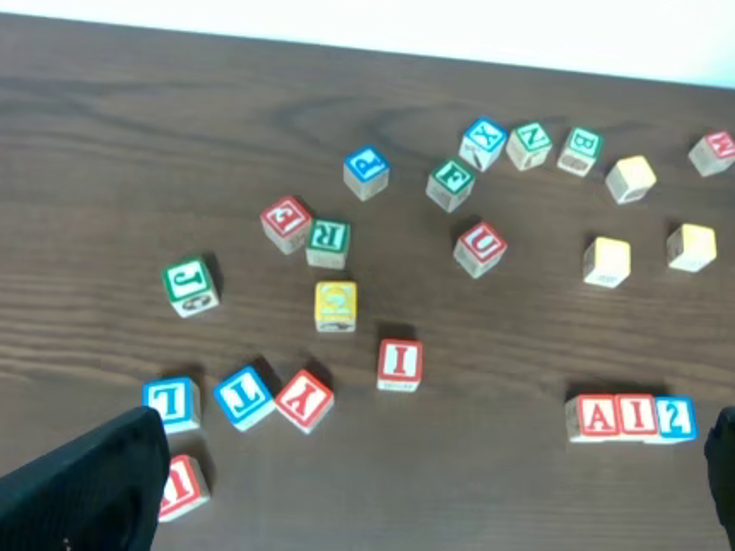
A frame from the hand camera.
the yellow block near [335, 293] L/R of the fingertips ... left
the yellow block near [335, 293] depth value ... 42 cm
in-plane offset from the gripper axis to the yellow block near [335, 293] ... 7 cm left; 15 cm down
